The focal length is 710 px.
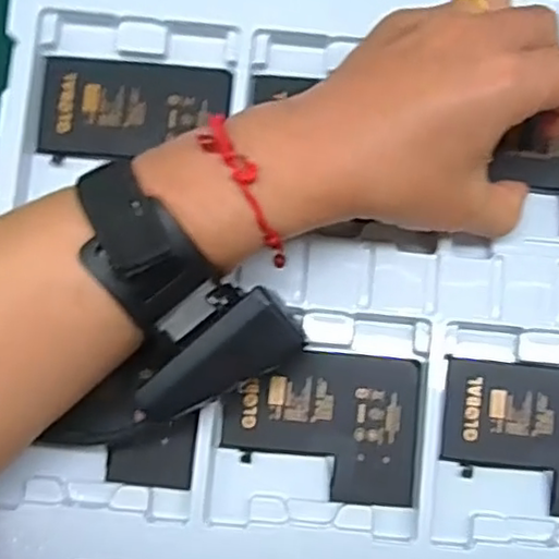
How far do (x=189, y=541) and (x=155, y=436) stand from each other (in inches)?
1.93

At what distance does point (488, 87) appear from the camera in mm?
265

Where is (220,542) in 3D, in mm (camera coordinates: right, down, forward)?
(-26, 115, 302)

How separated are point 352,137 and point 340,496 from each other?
0.156 m

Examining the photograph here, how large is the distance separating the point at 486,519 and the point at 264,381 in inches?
4.69

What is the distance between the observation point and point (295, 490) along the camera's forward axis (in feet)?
1.032

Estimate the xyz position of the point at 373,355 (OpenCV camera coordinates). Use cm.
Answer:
(4.4, 3.6, 32.7)

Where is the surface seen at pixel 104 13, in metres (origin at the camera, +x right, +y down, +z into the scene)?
(-0.081, -0.123, 0.356)

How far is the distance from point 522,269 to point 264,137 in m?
0.136

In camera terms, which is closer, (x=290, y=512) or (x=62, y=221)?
(x=62, y=221)

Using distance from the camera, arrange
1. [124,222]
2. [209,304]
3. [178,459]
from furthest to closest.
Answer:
[178,459]
[209,304]
[124,222]

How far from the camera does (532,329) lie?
0.316m

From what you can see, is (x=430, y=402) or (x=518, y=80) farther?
(x=430, y=402)

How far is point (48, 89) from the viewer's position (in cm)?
35.8

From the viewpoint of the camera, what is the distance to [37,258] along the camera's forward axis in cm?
26.7

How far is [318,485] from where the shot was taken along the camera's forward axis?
0.314 meters

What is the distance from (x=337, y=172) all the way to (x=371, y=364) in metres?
0.098

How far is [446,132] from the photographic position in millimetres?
269

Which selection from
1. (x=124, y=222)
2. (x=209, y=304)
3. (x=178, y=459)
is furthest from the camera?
(x=178, y=459)

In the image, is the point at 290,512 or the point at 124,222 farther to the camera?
the point at 290,512

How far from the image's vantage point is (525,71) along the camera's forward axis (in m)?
0.267

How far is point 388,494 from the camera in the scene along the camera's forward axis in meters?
0.311

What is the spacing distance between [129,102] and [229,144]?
0.338ft
